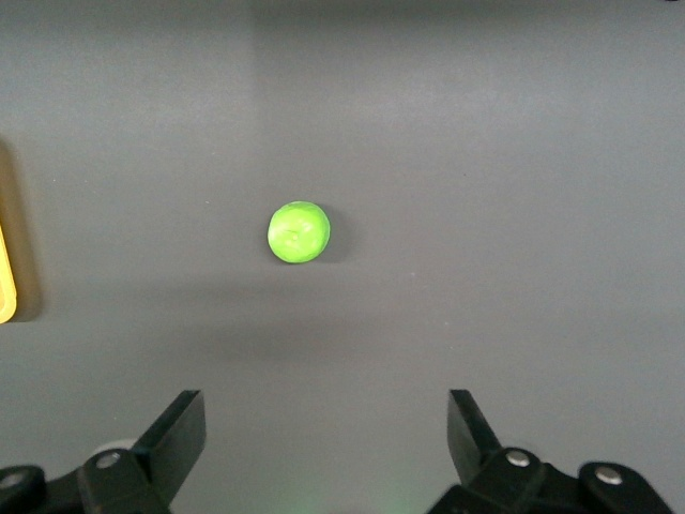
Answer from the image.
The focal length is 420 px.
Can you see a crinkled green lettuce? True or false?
false
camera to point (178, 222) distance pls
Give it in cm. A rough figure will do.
The camera is separated from point (178, 222) by 56 cm.
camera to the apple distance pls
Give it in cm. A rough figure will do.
The z-distance from the camera to the apple is 49 cm.
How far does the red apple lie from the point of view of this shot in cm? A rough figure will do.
There isn't a red apple in this view.
